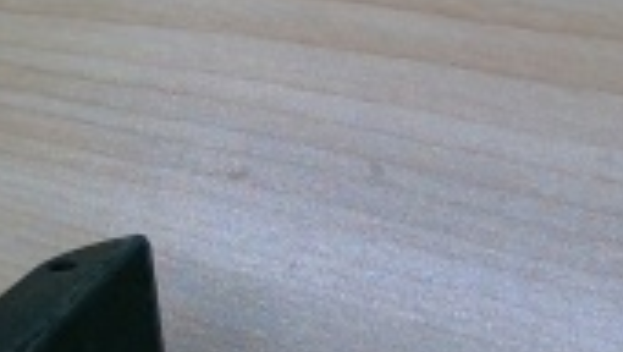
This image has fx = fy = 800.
Query: Which one is deeper in the image, pixel column 415, row 317 or pixel column 218, row 93?
Result: It's pixel column 218, row 93.
Query: Quick one: depth of pixel column 529, row 232? [cm]
Result: 10.7 cm, roughly.
Query: Give me the range from the camera to pixel column 360, row 291. [cm]
Result: Around 10.6 cm.
Query: in the picture how much farther away pixel column 5, row 247 is than pixel column 67, row 262
[cm]
Result: Pixel column 5, row 247 is 3.3 cm farther back.
